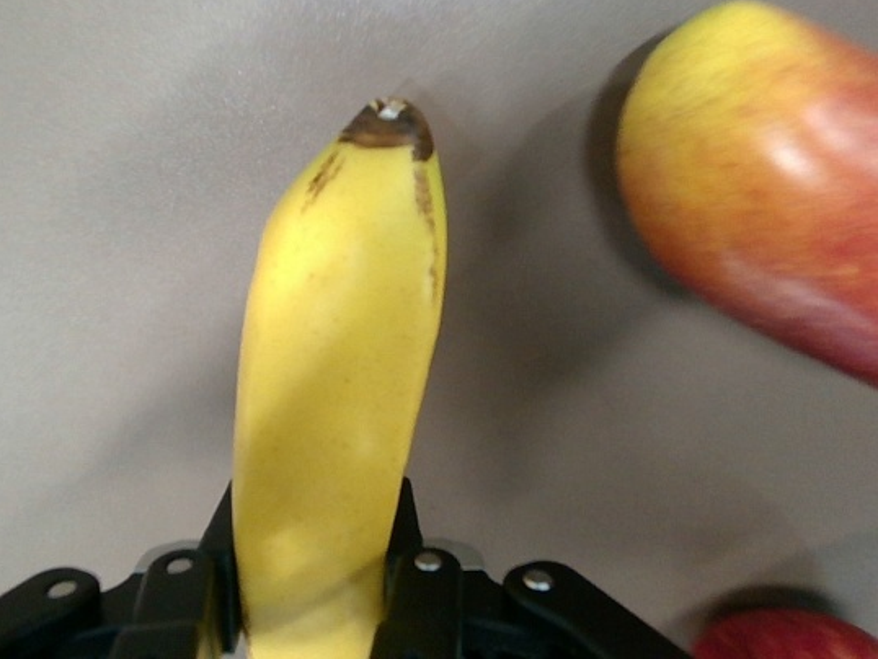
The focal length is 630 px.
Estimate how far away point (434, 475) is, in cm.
20.4
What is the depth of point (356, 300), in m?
0.104
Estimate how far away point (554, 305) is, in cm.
18.3
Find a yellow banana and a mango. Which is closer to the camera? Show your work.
Yellow banana: at (335, 400), depth ≈ 10.8 cm
Mango: at (764, 242), depth ≈ 12.8 cm
Depths: 10.8 < 12.8
Answer: yellow banana
